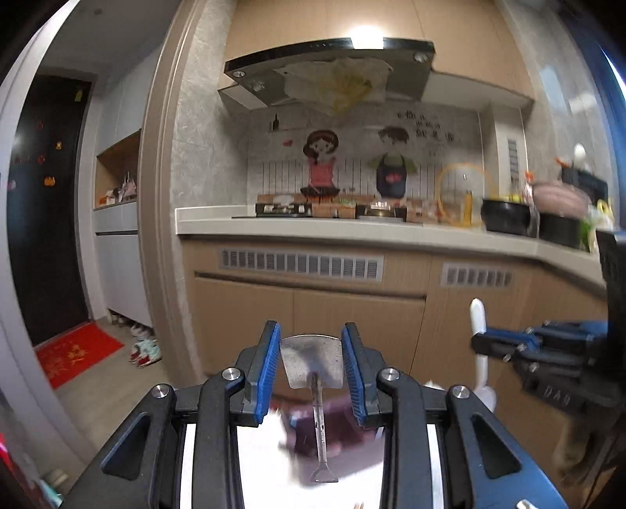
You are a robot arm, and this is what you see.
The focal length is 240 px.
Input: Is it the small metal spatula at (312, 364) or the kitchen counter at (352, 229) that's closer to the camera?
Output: small metal spatula
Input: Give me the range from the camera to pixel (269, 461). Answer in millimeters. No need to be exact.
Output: 289
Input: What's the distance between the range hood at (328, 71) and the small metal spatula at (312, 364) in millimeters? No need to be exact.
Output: 1141
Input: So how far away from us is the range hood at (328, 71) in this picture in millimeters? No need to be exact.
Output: 804
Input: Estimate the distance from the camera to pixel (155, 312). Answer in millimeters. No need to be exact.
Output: 882
